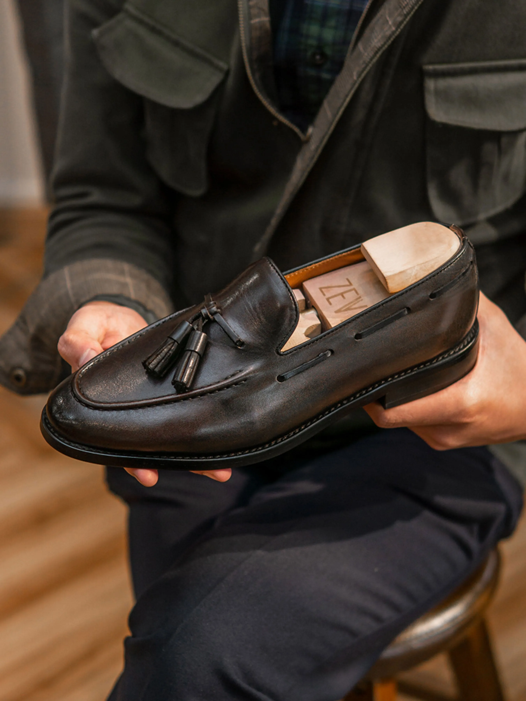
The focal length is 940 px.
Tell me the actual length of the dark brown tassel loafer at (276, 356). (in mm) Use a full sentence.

Along its longest axis, the dark brown tassel loafer at (276, 356) measures 287 millimeters.

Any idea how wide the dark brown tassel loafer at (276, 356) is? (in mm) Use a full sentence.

In reality, the dark brown tassel loafer at (276, 356) is 112 millimeters wide.

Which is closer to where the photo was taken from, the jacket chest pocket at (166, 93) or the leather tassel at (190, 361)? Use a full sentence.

In the depth comparison of the jacket chest pocket at (166, 93) and the leather tassel at (190, 361), the closer one is the leather tassel.

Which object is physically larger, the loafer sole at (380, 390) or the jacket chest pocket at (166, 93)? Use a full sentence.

Of the two objects, the jacket chest pocket at (166, 93) and the loafer sole at (380, 390), the larger is the loafer sole.

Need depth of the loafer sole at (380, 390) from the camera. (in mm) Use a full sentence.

The camera is separated from the loafer sole at (380, 390) by 621 millimeters.

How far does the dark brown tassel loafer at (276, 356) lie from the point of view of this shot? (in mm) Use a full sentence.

In camera coordinates, the dark brown tassel loafer at (276, 356) has a depth of 588 millimeters.

